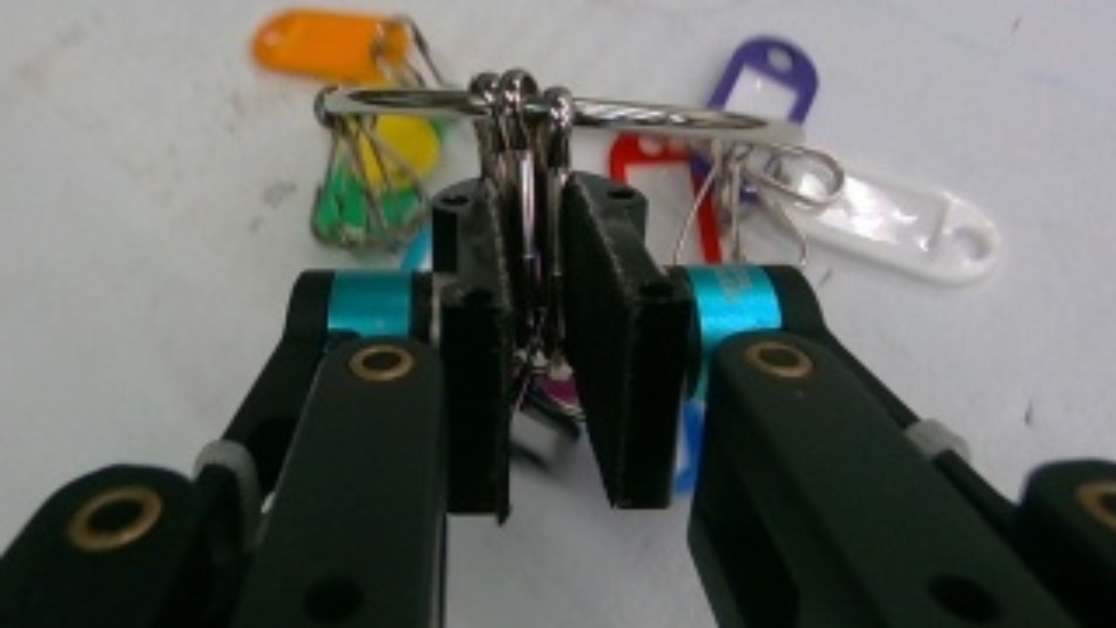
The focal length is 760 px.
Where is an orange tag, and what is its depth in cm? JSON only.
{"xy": [343, 47], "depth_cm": 20.9}
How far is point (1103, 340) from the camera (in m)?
0.146
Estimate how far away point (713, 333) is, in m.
0.080
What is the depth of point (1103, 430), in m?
0.138
